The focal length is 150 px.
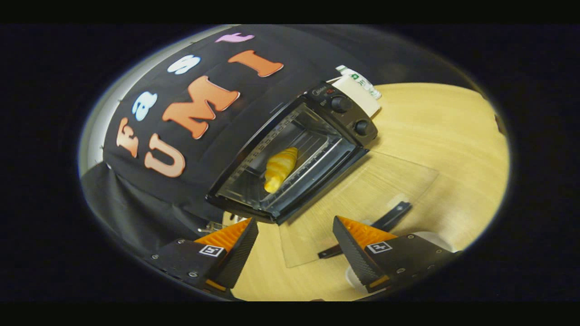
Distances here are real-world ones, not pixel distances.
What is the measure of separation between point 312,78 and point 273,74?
195 millimetres

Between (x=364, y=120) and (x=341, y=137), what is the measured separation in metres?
0.060

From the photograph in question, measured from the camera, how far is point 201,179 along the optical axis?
72.1 centimetres

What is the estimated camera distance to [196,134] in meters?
0.605

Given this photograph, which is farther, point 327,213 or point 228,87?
point 228,87

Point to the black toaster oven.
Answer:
(294, 149)

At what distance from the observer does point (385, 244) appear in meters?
0.071

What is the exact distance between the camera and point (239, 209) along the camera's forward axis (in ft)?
0.909

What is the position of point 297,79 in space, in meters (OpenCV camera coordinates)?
(0.019, -0.494, 0.596)

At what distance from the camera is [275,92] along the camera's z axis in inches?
23.87

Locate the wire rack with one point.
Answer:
[312,154]

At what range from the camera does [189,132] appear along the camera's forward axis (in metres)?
0.589

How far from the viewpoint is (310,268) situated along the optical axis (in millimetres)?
202

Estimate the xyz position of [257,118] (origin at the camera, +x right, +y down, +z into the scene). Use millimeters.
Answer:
(-170, -271, 649)

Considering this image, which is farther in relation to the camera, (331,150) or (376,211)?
(331,150)

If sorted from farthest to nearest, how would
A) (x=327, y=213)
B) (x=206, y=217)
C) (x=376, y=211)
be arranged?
(x=206, y=217)
(x=327, y=213)
(x=376, y=211)

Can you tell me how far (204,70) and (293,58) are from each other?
0.445 m

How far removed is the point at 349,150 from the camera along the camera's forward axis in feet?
0.903

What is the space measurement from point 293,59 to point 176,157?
84.3cm
